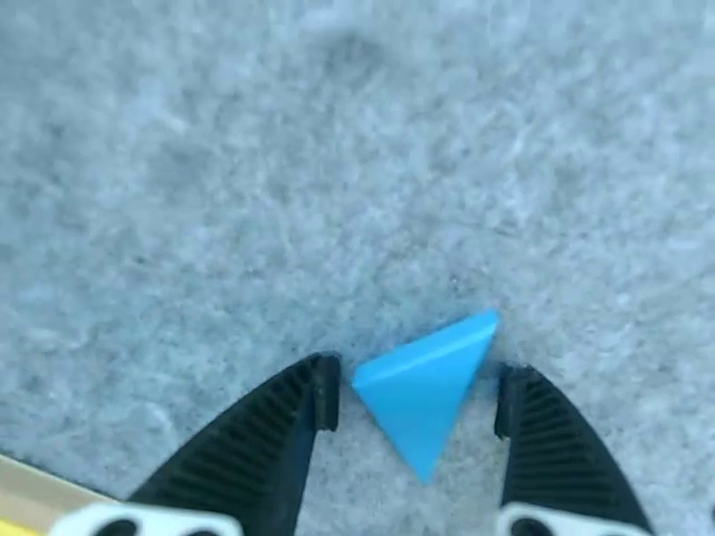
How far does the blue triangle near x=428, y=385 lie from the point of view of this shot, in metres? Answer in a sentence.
Looking through the camera, the blue triangle near x=428, y=385 is about 0.109 metres away.

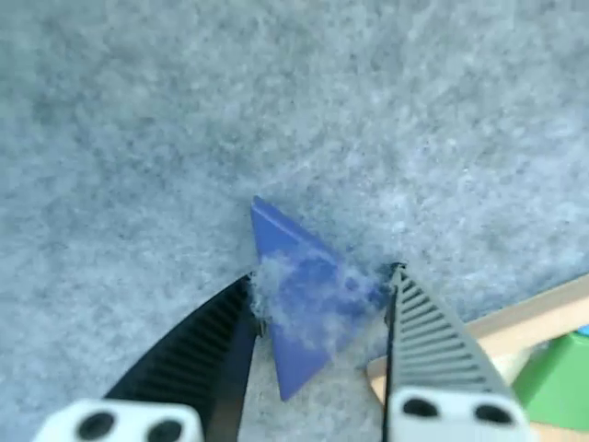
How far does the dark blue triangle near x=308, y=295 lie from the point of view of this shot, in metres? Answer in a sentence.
Looking through the camera, the dark blue triangle near x=308, y=295 is about 0.114 metres away.

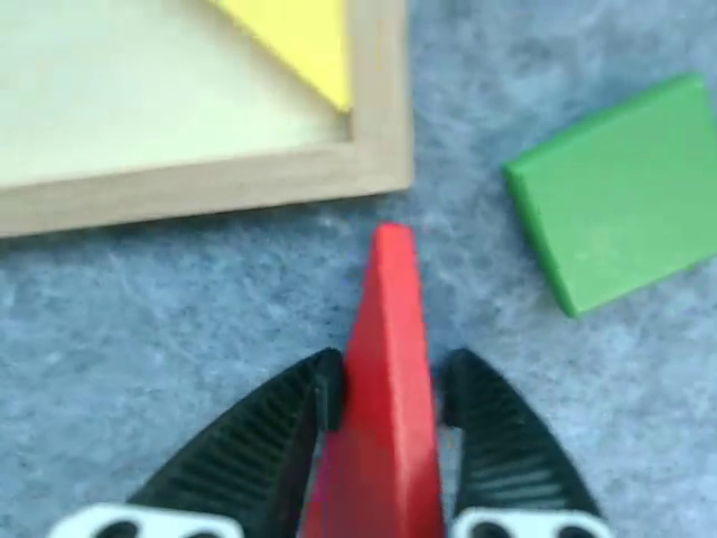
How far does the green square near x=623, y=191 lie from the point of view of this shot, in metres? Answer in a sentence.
Looking through the camera, the green square near x=623, y=191 is about 0.107 metres away.

